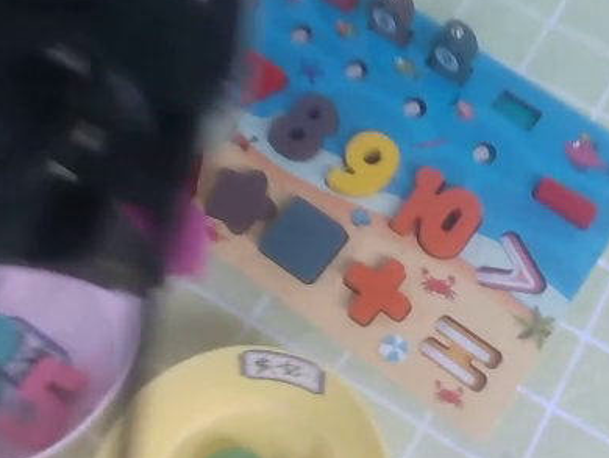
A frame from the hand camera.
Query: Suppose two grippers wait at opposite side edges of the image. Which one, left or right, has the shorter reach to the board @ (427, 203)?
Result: right
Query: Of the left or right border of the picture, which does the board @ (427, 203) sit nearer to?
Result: right
